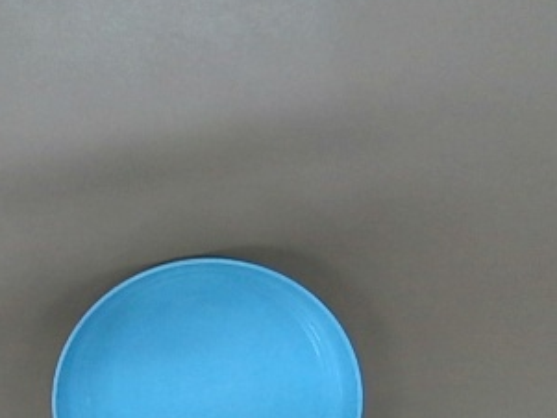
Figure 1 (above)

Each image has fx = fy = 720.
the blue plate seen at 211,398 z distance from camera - 47.9 centimetres.
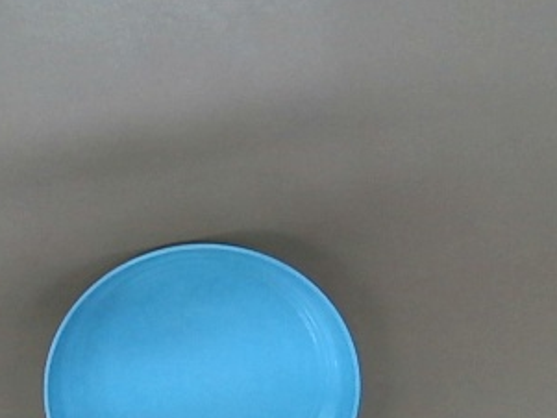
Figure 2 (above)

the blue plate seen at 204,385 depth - 47.0 centimetres.
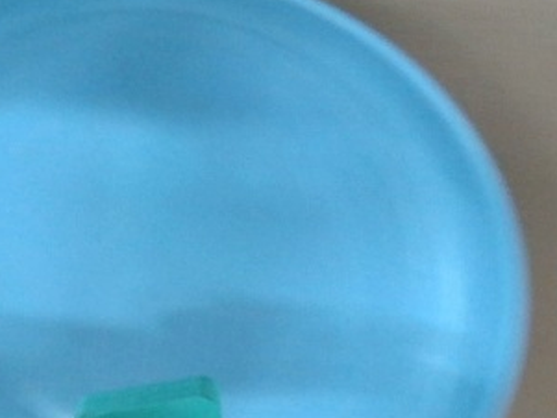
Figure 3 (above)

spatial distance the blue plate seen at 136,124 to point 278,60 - 4.2 centimetres.
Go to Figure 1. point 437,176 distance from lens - 47.6 centimetres.
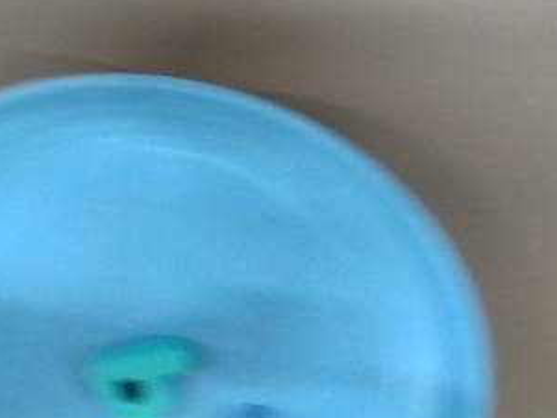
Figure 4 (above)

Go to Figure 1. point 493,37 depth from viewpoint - 46.4 centimetres.
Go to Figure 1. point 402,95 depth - 46.3 centimetres.
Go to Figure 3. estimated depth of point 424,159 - 18.8 centimetres.
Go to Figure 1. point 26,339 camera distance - 45.9 centimetres.
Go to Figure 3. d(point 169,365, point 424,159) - 9.8 centimetres.
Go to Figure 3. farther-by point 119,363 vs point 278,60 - 3.5 centimetres.
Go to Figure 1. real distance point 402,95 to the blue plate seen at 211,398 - 23.3 centimetres.
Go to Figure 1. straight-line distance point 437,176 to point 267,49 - 13.6 centimetres.
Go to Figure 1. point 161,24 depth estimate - 43.3 centimetres.
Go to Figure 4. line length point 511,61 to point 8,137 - 13.9 centimetres.
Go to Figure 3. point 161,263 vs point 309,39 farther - Point 161,263.
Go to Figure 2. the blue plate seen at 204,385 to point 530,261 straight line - 22.6 centimetres.
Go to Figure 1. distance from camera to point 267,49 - 44.5 centimetres.
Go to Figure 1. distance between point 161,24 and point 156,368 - 22.2 centimetres.
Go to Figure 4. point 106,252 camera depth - 21.2 centimetres.
